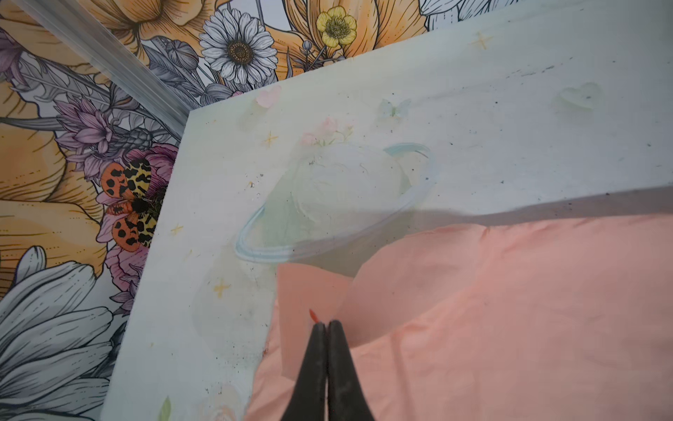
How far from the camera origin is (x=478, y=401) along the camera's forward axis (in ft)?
0.61

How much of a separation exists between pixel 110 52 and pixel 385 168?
0.47 meters

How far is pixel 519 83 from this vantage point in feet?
0.93

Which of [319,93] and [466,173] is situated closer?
[466,173]

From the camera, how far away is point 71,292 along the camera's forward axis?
1.025ft

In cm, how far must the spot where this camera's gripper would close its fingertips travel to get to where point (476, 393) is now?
17.7

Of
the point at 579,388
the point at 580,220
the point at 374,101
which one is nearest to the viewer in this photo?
the point at 579,388

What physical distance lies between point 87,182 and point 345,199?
0.38m

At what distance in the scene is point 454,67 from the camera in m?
0.32

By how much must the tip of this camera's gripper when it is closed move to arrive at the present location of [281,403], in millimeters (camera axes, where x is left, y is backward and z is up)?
(45, -136, -132)

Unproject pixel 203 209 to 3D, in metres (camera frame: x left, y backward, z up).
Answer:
(0.196, -0.369, -0.009)

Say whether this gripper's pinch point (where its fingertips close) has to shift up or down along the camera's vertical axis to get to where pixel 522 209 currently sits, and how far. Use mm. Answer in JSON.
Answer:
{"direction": "up", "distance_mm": 45}

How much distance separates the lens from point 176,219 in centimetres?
37.9

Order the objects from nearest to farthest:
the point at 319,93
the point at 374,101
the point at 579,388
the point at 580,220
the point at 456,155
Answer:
the point at 579,388, the point at 580,220, the point at 456,155, the point at 374,101, the point at 319,93

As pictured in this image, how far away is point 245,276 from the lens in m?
0.30

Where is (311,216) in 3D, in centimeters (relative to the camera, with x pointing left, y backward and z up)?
(2.3, -30.2, -1.6)

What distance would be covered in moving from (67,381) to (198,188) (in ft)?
0.91

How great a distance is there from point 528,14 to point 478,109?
0.16 metres

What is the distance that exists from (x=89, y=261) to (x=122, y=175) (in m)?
0.13

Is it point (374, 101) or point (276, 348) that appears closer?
point (276, 348)

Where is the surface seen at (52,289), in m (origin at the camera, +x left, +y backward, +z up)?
(0.347, -0.296, -0.102)

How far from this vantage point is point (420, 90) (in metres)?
0.32

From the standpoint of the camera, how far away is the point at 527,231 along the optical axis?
0.21m

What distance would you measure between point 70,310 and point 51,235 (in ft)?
0.31

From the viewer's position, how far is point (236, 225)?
13.21 inches

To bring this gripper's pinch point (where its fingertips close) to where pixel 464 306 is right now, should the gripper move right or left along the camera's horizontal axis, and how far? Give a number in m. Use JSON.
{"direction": "right", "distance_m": 0.122}

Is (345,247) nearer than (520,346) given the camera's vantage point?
No
